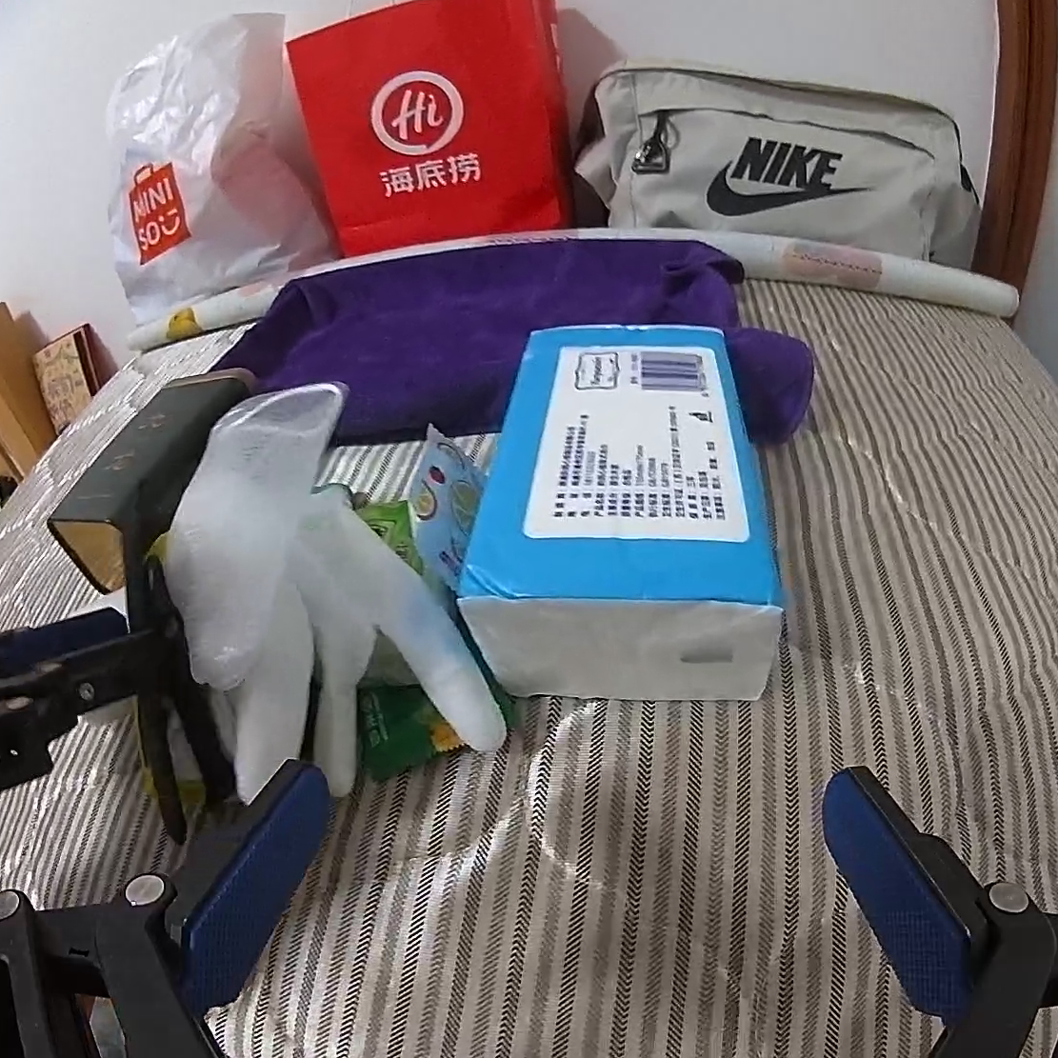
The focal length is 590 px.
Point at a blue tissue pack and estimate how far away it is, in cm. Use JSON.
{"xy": [620, 564], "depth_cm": 15.1}
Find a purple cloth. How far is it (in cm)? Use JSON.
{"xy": [424, 340], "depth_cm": 36.3}
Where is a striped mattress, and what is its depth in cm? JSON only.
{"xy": [599, 942], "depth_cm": 14.6}
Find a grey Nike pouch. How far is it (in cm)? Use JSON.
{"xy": [694, 147], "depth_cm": 36.6}
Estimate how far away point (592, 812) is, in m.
0.17
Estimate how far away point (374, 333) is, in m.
0.38
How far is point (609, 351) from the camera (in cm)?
22.0
